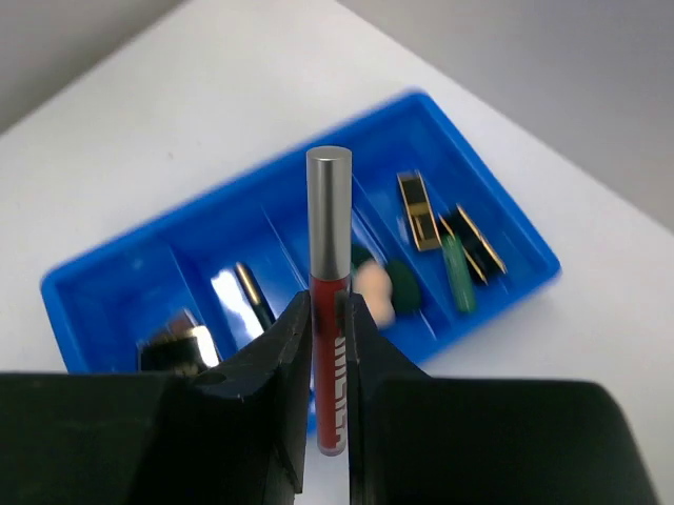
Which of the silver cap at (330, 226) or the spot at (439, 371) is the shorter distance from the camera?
the silver cap at (330, 226)
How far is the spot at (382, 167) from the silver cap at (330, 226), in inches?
12.0 inches
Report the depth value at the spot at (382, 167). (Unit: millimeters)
419 millimeters
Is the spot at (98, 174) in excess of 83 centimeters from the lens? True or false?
false
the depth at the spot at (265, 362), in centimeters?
8.5 centimeters
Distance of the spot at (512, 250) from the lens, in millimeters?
346 millimeters
